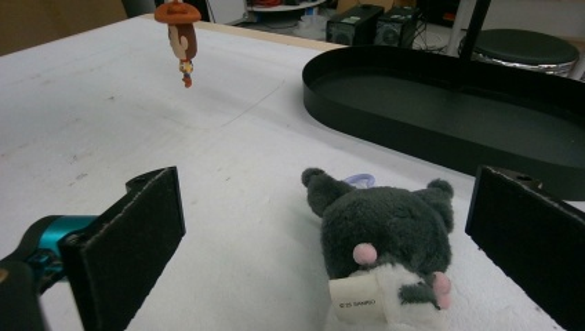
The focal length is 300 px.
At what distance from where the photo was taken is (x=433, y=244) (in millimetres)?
136

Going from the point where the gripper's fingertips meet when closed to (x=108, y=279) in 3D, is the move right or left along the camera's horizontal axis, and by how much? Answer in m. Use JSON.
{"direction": "left", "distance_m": 0.046}

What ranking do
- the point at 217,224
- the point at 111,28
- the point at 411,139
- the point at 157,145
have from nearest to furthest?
the point at 217,224 < the point at 411,139 < the point at 157,145 < the point at 111,28

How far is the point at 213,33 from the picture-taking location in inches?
20.90

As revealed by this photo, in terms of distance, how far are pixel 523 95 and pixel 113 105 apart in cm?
44.8

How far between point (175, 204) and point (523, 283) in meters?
0.091

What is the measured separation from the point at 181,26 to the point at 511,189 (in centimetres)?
25.6

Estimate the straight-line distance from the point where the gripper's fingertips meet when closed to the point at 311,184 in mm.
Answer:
71

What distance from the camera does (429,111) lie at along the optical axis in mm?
305

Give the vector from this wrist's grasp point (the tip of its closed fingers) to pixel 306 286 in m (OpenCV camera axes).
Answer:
(0.000, 0.063, 0.058)

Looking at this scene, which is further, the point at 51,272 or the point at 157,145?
the point at 157,145

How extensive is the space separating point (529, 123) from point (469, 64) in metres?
0.085

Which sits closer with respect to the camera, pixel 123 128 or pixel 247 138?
pixel 247 138

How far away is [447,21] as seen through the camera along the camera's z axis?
214.8cm

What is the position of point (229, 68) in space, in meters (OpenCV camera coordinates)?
(-0.085, -0.133, 0.411)

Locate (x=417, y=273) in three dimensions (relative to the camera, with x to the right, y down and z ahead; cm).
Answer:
(5.2, 4.5, 12.5)

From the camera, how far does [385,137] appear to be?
25.7 centimetres

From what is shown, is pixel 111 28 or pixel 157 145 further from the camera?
pixel 111 28

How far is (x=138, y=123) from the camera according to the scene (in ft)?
1.024

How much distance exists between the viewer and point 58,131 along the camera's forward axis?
0.309m

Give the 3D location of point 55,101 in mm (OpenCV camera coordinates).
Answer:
(-287, -78, 362)

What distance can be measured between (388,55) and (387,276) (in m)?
0.312

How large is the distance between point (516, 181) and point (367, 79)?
12.50 inches

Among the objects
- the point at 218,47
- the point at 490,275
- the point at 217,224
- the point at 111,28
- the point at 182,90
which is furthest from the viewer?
the point at 111,28

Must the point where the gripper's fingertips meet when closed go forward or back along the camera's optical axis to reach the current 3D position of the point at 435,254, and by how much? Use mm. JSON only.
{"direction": "forward", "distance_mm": 22}

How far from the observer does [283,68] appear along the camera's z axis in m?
0.402

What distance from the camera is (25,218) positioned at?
219mm
